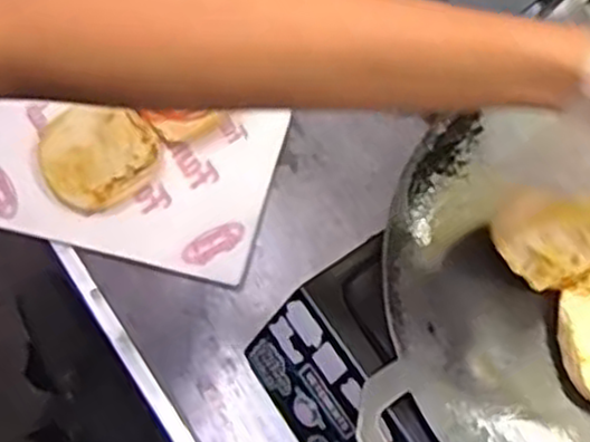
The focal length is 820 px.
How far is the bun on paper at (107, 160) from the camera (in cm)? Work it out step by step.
Edge pixels: (37, 159), (161, 159)
Actual span ~ 10.4 cm
Apparent span = 161 - 37 = 124 px
Distance from the camera = focal length * actual span / apparent span = 820 * 10.4 / 124 = 68.8 cm
